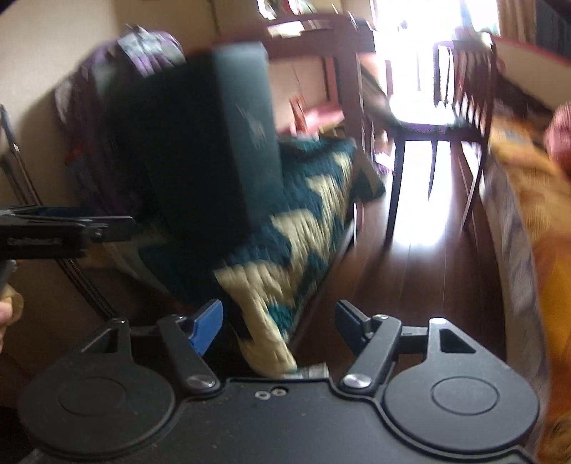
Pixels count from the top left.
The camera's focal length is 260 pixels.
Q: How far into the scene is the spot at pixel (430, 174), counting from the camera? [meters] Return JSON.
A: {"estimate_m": 1.129}
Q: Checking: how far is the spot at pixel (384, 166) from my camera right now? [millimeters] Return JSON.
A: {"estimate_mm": 1356}
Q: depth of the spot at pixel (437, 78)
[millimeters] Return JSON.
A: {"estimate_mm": 834}
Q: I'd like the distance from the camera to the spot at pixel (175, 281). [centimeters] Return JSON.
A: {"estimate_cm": 41.3}
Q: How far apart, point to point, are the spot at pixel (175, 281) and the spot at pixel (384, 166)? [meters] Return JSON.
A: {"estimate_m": 1.308}
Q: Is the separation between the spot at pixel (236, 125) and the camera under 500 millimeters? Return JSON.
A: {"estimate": true}
